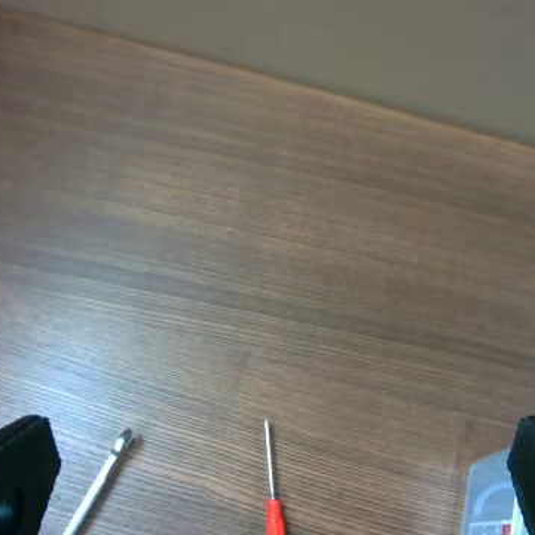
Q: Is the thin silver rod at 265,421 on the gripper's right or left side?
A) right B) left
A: B
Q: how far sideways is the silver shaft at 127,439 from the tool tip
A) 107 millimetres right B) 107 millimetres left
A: B
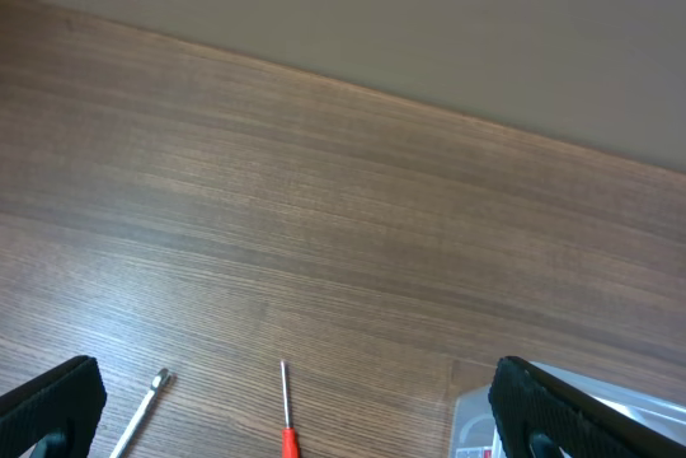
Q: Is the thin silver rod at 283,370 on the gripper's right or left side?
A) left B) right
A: A
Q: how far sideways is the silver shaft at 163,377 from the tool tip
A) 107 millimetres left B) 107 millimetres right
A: A
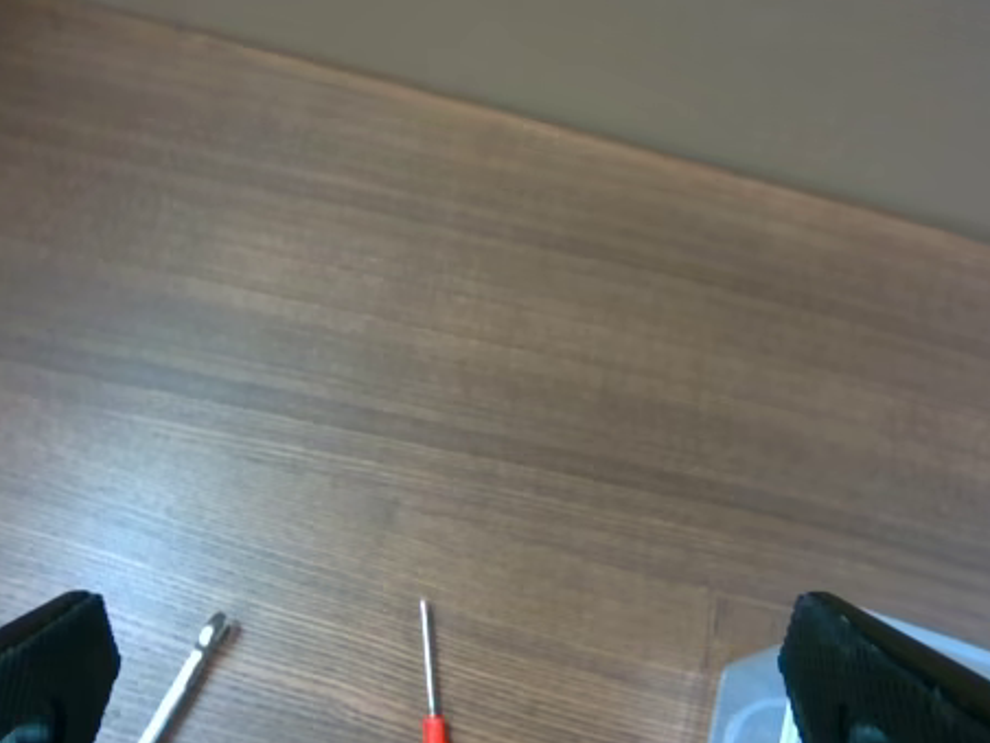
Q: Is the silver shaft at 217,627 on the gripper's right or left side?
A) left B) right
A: A
